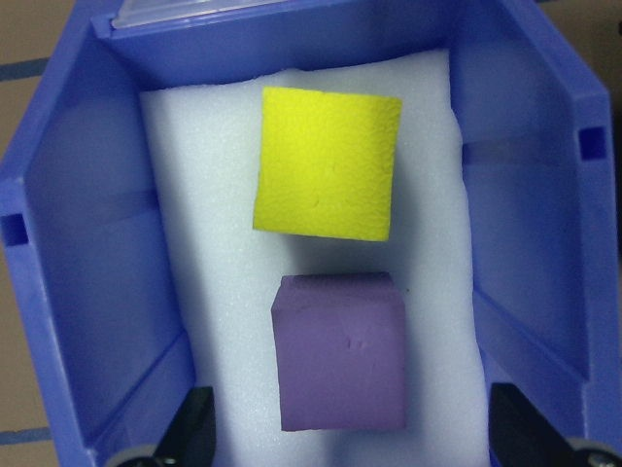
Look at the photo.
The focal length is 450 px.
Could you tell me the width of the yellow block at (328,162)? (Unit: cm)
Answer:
I'd estimate 5.7 cm.
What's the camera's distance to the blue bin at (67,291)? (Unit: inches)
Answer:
Roughly 6.5 in.
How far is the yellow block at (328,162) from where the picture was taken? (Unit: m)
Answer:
Roughly 0.189 m.
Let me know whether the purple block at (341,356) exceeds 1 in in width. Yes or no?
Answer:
Yes.
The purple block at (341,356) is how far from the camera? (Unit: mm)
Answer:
Somewhere near 204 mm.
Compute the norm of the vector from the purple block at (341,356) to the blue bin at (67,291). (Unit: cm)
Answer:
roughly 11.5 cm
